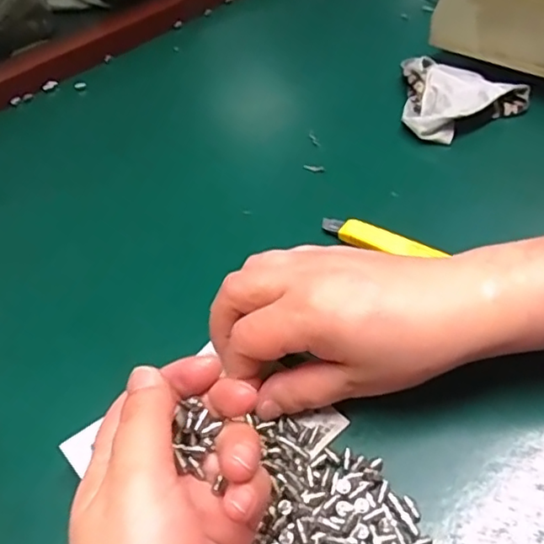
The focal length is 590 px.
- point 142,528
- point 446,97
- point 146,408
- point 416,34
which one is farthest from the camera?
point 416,34

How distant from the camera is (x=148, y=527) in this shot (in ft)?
0.628

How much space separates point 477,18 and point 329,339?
0.328 meters

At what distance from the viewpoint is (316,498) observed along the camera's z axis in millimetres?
267

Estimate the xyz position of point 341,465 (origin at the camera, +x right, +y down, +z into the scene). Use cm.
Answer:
(3.2, 8.9, 28.1)

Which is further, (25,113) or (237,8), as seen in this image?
(237,8)

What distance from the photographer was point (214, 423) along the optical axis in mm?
252

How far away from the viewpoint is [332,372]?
280 millimetres

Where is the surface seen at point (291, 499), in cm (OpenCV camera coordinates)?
(0.9, 10.0, 26.8)

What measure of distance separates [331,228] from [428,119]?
0.404 ft

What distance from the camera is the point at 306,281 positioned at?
0.277 metres

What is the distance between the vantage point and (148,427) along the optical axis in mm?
215

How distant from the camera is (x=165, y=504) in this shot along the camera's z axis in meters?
0.197

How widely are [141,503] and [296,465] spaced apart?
0.328ft

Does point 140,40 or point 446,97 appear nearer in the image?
point 446,97

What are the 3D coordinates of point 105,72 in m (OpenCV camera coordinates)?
(-0.169, -0.203, 0.586)

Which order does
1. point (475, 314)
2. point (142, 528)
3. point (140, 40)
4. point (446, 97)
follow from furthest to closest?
1. point (140, 40)
2. point (446, 97)
3. point (475, 314)
4. point (142, 528)

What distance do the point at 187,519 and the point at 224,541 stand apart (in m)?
0.043

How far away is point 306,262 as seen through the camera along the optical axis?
0.289 meters

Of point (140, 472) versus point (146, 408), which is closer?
point (140, 472)

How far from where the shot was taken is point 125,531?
0.192m

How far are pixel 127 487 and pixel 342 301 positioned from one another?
0.118 meters

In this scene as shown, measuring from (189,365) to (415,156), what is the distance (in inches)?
11.09
